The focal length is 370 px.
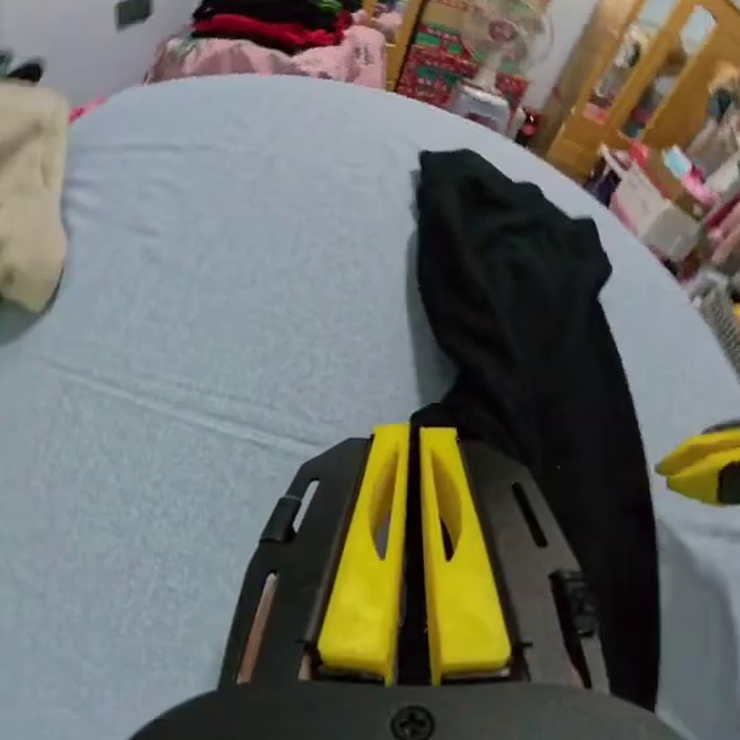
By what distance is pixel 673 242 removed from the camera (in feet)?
6.749

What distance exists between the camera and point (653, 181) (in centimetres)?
203.3

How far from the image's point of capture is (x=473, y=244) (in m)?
0.384

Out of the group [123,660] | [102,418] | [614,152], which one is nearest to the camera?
[123,660]

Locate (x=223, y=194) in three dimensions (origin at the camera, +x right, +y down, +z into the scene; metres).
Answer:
(-0.179, -0.216, 0.419)

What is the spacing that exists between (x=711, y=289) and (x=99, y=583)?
2168 millimetres

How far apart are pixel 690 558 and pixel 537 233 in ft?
1.416

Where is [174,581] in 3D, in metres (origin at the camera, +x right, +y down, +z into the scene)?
(-0.132, 0.129, 0.199)

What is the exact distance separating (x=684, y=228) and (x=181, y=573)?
308.3 cm

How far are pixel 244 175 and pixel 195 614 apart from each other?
48.0 centimetres

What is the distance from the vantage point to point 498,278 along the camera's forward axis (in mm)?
367

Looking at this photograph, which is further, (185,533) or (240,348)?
(240,348)

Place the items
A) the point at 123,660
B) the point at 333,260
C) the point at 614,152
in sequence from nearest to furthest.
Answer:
1. the point at 123,660
2. the point at 333,260
3. the point at 614,152

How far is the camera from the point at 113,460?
23.4cm

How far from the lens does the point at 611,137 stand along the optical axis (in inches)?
106.93

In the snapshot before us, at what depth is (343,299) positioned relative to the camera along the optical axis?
0.351 m

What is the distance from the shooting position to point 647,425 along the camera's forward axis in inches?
13.27

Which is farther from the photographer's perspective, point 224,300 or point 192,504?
point 224,300

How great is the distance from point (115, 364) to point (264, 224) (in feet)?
0.699

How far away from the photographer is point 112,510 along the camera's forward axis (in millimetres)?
215

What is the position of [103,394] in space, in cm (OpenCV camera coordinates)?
(-21.5, 1.1, 26.0)

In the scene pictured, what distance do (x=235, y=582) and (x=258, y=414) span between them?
12.1 cm

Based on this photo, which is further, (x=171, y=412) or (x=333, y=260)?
(x=333, y=260)
